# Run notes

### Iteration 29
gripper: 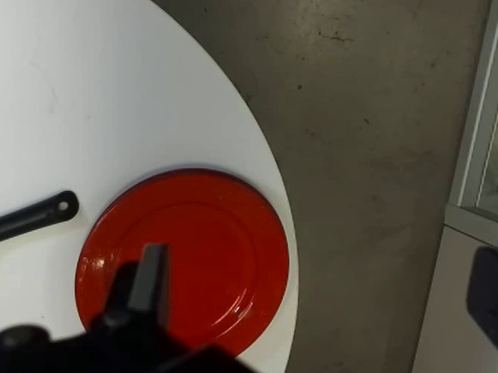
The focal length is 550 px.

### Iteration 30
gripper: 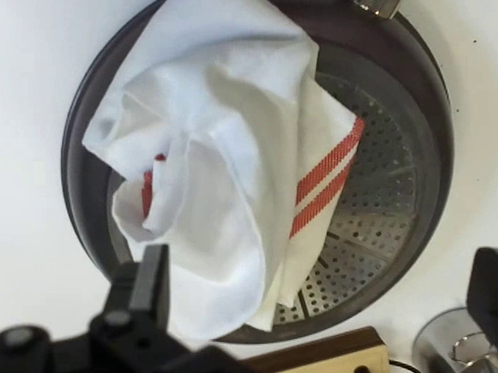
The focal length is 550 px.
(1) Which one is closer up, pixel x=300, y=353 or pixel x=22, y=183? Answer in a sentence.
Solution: Pixel x=22, y=183 is nearer.
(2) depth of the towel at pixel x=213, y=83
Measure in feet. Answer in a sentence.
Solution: Its depth is about 1.0 feet.
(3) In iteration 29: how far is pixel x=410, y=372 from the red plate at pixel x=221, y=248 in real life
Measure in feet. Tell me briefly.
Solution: Straight line: 4.4 feet.
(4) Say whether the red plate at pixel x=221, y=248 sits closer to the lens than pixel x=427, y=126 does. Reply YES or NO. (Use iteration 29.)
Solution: YES
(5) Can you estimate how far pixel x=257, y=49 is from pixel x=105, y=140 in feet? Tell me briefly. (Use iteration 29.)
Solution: ~2.6 feet
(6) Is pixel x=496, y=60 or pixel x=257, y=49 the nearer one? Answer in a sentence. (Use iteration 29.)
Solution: The nearer one is pixel x=257, y=49.
